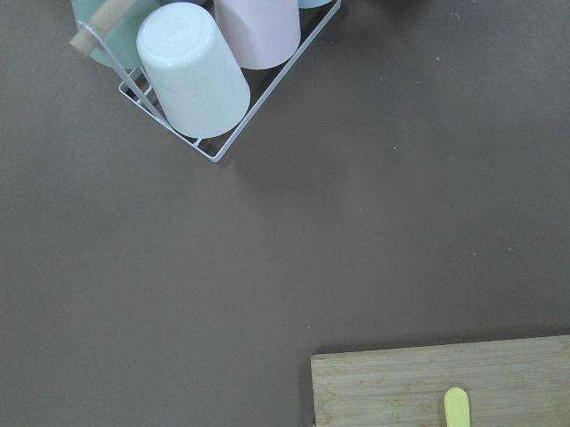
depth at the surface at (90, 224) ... 43.2 cm
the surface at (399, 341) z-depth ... 40.7 cm
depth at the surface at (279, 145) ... 43.9 cm
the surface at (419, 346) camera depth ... 40.5 cm
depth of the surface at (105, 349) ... 41.4 cm
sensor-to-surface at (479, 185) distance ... 42.7 cm
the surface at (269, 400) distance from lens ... 40.2 cm
